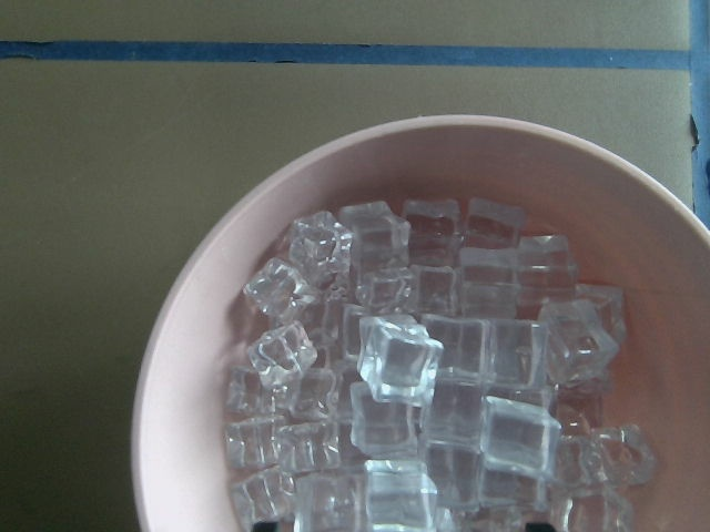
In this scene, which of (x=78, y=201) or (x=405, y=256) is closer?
(x=405, y=256)

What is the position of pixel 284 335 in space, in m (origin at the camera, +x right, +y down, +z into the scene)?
(-0.029, 0.028, 0.204)

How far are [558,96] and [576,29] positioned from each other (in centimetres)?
3.7

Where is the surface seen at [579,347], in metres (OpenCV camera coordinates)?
(0.085, 0.032, 0.195)

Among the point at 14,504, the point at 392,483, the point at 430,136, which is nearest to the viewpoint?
the point at 430,136

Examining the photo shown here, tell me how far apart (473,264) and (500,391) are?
51 millimetres

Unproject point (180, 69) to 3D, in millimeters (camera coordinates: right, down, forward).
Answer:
(-89, -99, 260)

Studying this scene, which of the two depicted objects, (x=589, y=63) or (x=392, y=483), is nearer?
(x=392, y=483)

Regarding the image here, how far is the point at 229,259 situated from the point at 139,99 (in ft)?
0.44

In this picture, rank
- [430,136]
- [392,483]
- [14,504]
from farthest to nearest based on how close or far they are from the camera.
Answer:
[14,504] > [392,483] > [430,136]

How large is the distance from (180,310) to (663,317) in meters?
0.17

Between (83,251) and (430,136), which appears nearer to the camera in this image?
(430,136)

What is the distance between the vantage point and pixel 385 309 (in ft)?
0.67

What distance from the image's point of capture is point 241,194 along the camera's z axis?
0.26 meters

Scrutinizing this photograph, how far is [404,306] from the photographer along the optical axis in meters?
0.20

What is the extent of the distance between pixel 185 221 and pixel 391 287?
116mm

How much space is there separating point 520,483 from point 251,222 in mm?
141

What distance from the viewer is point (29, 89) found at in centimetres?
25.8

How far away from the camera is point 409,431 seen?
0.20m

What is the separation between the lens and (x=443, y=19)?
26.2cm

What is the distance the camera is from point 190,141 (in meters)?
0.26

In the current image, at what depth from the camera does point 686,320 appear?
0.18 metres

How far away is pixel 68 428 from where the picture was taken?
0.25 meters
